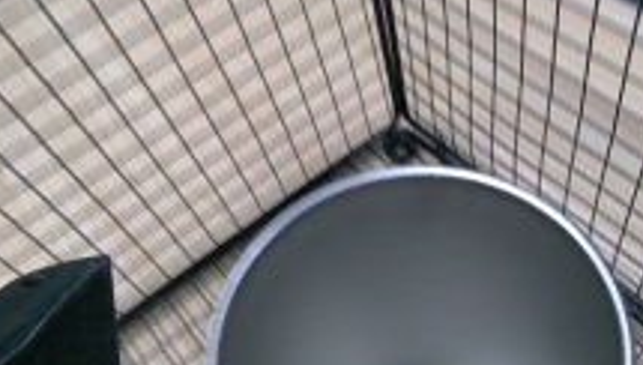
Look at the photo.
closest to lens, the surface at <330, 163> or the surface at <533, 324> = The surface at <533, 324>
camera depth of the surface at <542, 133> = 0.302 m
Distance (the surface at <596, 139>, the surface at <542, 133>) = 0.024 m
farther from lens, the surface at <312, 79> or the surface at <596, 139> = The surface at <312, 79>
the surface at <189, 225> depth from viewpoint = 0.321 m
viewer distance to the surface at <453, 246> = 0.172 m
